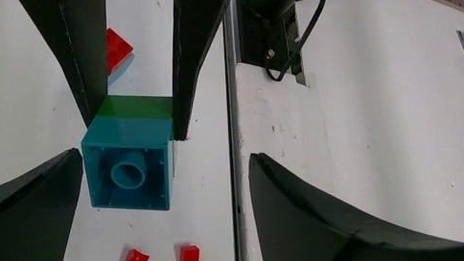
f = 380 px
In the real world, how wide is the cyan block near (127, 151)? 1.3 in
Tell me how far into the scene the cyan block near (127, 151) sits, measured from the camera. 5.5 in
